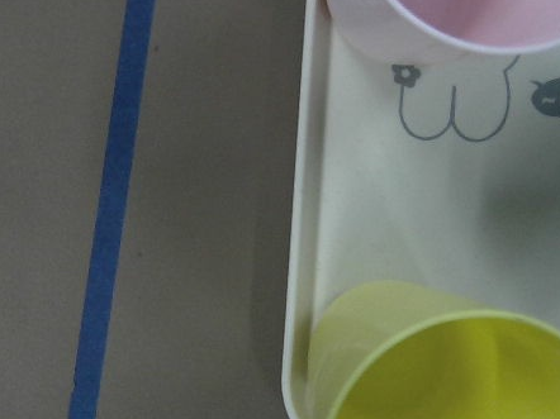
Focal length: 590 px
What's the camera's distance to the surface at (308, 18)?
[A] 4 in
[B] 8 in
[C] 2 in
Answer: B
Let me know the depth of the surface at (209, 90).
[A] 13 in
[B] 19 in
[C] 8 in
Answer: C
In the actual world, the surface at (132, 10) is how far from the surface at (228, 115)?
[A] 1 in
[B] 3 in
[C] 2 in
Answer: C
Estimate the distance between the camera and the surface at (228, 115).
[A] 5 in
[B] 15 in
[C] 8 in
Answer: C
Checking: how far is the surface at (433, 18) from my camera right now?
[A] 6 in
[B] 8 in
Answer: B
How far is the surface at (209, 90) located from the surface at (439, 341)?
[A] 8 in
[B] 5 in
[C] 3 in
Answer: B
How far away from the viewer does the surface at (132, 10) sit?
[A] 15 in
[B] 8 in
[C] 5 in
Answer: B
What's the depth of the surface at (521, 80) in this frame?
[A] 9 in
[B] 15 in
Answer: A
